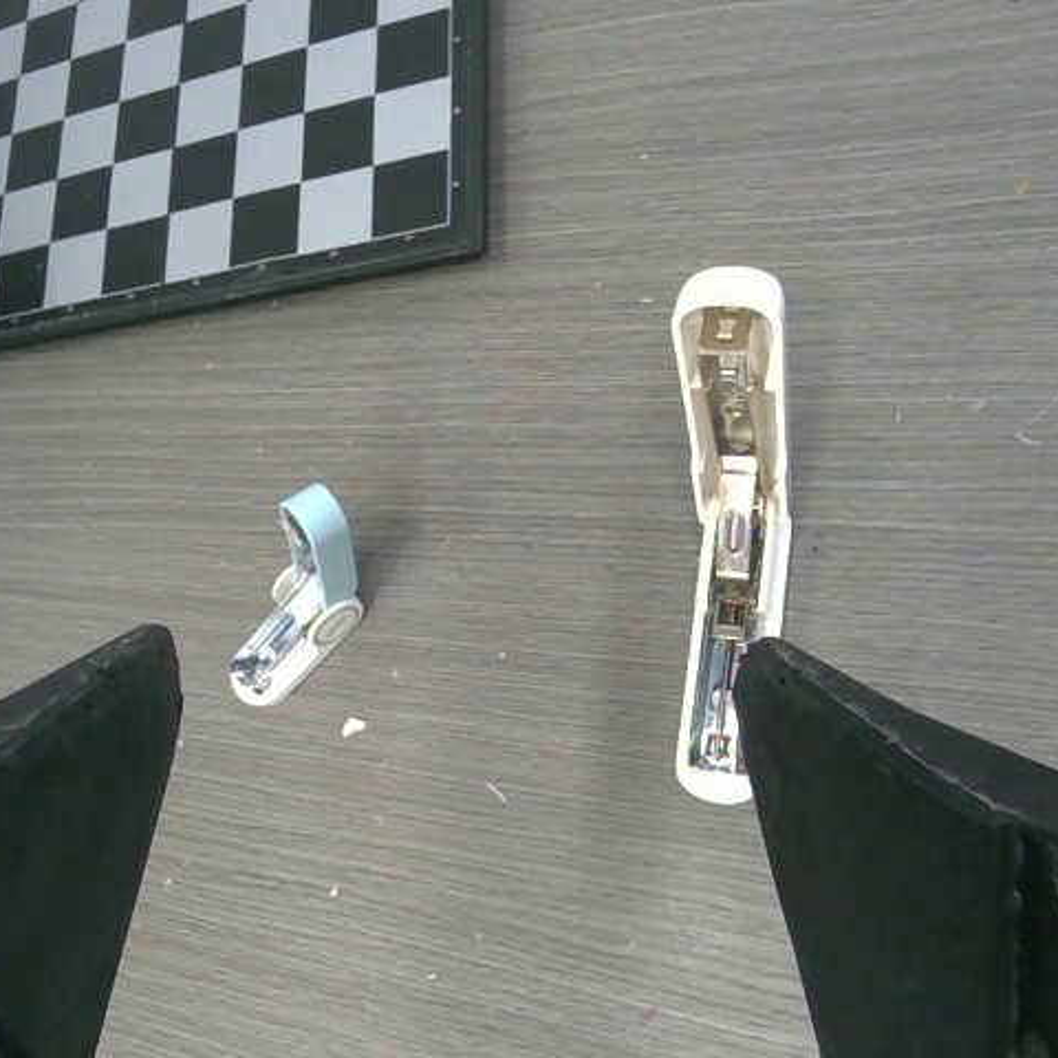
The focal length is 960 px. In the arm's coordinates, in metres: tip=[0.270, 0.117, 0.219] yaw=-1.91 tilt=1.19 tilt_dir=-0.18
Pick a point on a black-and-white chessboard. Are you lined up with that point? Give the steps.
Black-and-white chessboard: pixel (214, 153)
Going straight down, the gripper lands at: (672, 745)
Offset right in the picture ~ -0.189 m
Offset up in the picture ~ 0.274 m
Picture right, in the arm's axes = (cos(yaw), sin(yaw)) = (cos(-1.91), sin(-1.91)) = (-0.333, -0.943)
Picture up, in the arm's axes = (-sin(yaw), cos(yaw)) = (0.943, -0.333)
Move = offset right * picture right + offset up * picture up = -0.189 * (-0.333, -0.943) + 0.274 * (0.943, -0.333) = (0.321, 0.087) m
Target = tip + move = (0.270, 0.117) + (0.321, 0.087) = (0.591, 0.204) m
Distance to move = sqrt(0.321**2 + 0.087**2) = 0.333 m
Lined up (within 0.02 m)? 0.333 >= 0.02, so no
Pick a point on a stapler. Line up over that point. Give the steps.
Stapler: pixel (728, 309)
Going straight down, the gripper lands at: (672, 745)
Offset right in the picture ~ 0.040 m
Offset up in the picture ~ 0.101 m
Picture right, in the arm's axes = (cos(yaw), sin(yaw)) = (cos(-1.91), sin(-1.91)) = (-0.333, -0.943)
Picture up, in the arm's axes = (-sin(yaw), cos(yaw)) = (0.943, -0.333)
Move = offset right * picture right + offset up * picture up = 0.040 * (-0.333, -0.943) + 0.101 * (0.943, -0.333) = (0.082, -0.071) m
Target = tip + move = (0.270, 0.117) + (0.082, -0.071) = (0.352, 0.046) m
Distance to move = sqrt(0.082**2 + (-0.071)**2) = 0.108 m
Lined up to begin with (within 0.02 m)? 0.108 >= 0.02, so no
